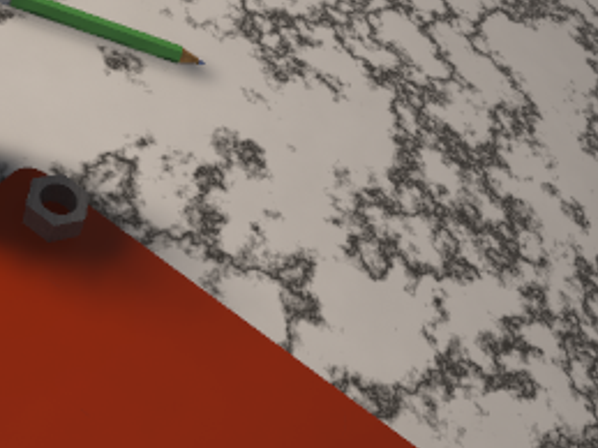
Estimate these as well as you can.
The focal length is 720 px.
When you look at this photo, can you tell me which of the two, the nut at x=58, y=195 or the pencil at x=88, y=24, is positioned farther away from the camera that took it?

pencil

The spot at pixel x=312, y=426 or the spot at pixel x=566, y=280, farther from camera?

spot at pixel x=566, y=280

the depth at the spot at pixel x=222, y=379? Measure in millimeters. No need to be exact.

314

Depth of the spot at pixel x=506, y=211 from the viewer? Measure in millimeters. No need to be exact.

484

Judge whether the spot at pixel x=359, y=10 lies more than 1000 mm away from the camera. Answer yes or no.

no

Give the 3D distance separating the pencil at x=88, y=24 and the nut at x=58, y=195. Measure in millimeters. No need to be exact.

118

